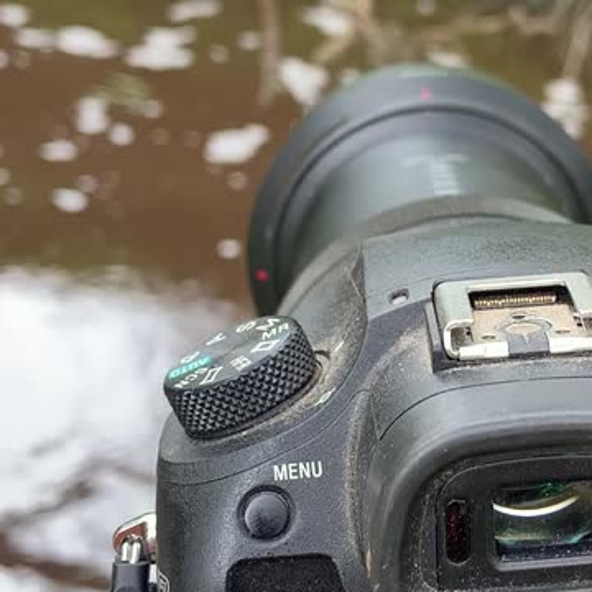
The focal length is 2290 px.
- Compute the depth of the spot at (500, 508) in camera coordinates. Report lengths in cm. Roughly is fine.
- It's 33 centimetres away.
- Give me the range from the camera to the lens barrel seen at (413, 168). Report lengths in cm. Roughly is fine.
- 44 centimetres.
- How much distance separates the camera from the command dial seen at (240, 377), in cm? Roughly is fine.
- About 34 centimetres from the camera.
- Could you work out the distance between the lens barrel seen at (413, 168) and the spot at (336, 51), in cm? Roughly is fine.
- Somewhere around 14 centimetres.
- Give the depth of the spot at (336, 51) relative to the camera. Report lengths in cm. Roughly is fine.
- The depth is 57 centimetres.
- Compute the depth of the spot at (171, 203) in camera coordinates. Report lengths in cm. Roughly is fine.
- It's roughly 51 centimetres from the lens.
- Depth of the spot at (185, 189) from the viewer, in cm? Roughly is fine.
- 52 centimetres from the camera.
